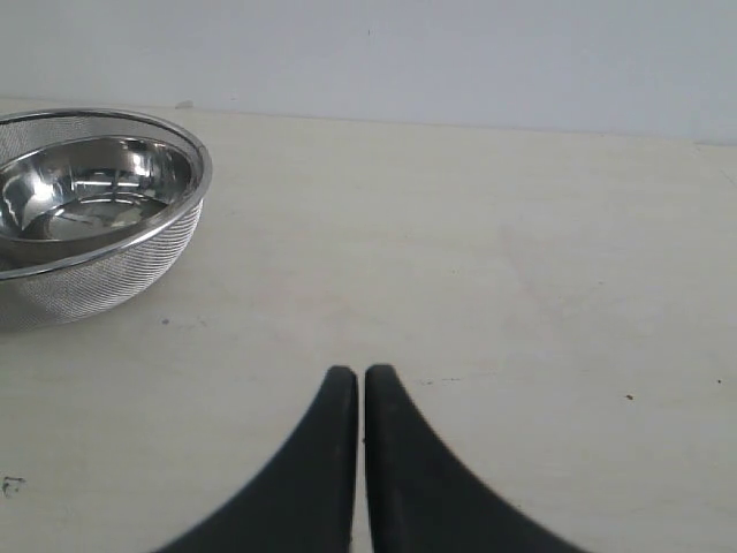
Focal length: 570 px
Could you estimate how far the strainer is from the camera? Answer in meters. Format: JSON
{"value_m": 0.325}

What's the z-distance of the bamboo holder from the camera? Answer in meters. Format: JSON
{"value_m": null}

